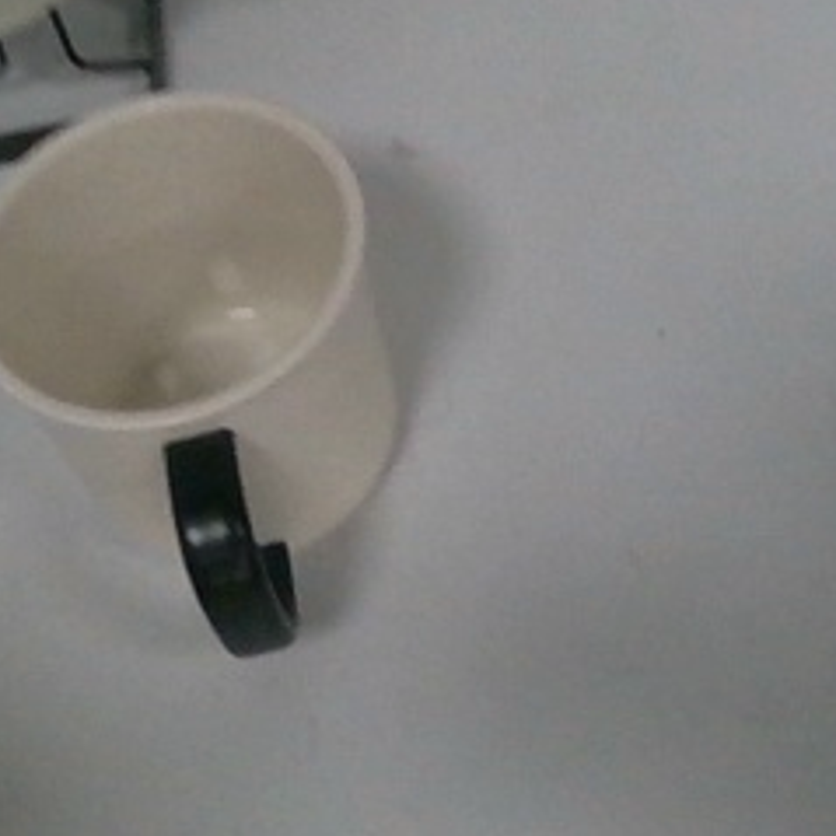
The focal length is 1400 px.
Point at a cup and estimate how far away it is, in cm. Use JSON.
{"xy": [183, 302], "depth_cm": 40.5}
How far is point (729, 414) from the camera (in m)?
0.365
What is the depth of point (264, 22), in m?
0.474
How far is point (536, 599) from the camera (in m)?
0.347
